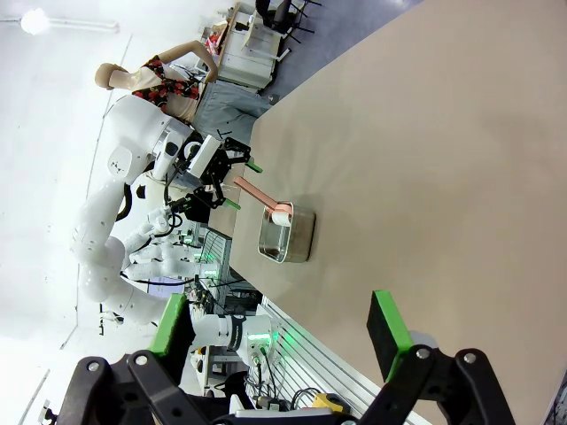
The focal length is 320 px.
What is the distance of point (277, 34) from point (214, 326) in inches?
151.53

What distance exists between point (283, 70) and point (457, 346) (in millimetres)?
3991

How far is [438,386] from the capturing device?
0.090m

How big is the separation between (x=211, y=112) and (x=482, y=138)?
4.883 feet

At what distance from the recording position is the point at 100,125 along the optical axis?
156.56 inches

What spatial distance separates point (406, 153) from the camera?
0.429m

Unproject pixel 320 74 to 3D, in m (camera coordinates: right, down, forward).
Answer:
(0.089, -0.358, 0.742)

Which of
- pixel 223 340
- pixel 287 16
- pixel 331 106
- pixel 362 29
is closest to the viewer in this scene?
pixel 331 106

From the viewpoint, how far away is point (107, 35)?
3.704m

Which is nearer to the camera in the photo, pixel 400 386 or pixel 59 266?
pixel 400 386

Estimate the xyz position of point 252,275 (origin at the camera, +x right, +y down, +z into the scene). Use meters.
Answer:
(-0.099, 0.174, 0.961)

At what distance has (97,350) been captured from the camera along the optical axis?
387.5 cm

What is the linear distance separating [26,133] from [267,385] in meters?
4.856

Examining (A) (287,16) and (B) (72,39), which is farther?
(B) (72,39)

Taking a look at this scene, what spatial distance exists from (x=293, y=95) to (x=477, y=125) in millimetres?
668

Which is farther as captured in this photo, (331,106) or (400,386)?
(331,106)

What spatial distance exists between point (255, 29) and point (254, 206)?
346.6 centimetres

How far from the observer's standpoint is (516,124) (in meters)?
0.264

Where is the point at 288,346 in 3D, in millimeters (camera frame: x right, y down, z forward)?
(12, 410, 973)

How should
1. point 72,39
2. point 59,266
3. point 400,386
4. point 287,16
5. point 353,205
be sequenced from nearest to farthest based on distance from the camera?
point 400,386 < point 353,205 < point 287,16 < point 72,39 < point 59,266

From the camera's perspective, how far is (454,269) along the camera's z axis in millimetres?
322

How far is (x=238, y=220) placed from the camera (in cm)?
120.6

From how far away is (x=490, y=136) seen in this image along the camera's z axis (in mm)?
297
